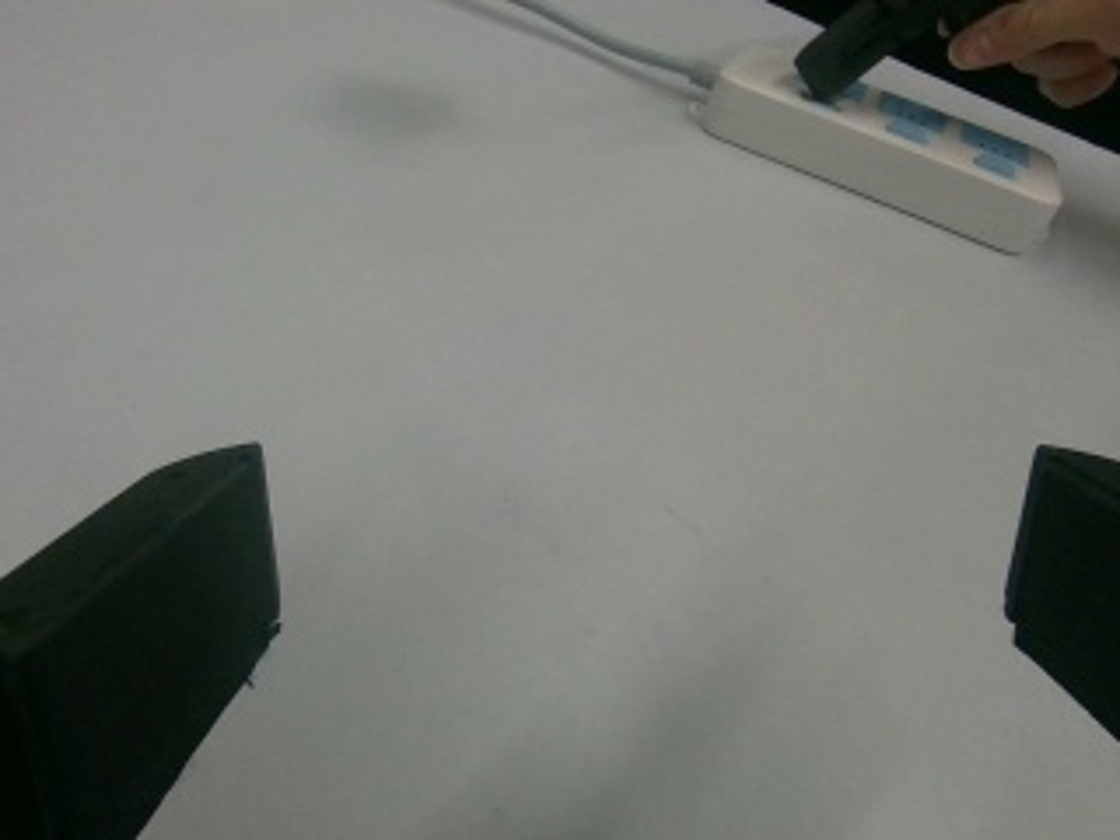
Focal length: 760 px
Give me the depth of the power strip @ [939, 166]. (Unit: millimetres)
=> 340mm
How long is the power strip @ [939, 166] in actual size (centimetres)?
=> 16.4cm
